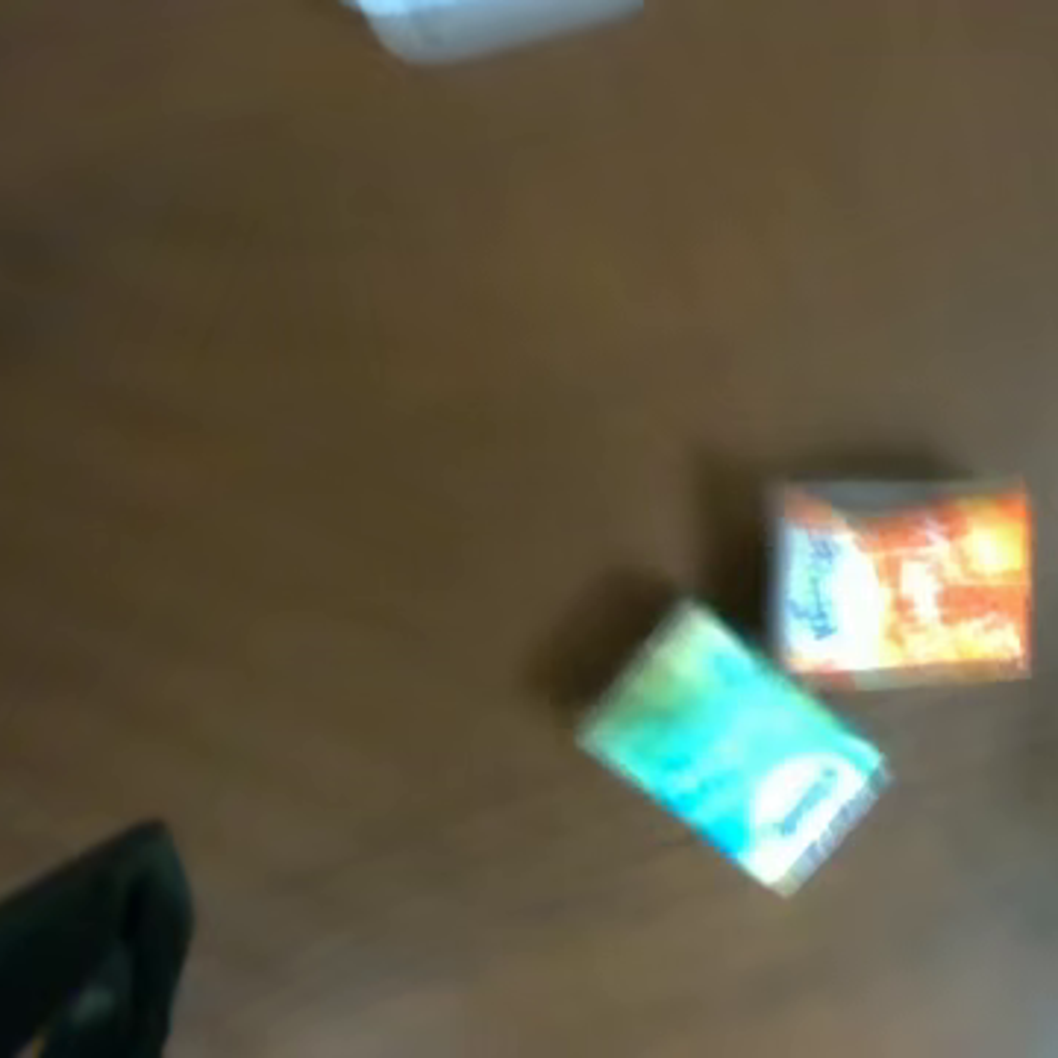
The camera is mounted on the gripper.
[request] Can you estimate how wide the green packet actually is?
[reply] Around 0.050 m, I'd say.
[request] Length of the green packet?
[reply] I'd say 0.080 m.
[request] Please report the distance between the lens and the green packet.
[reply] Depth: 0.275 m.
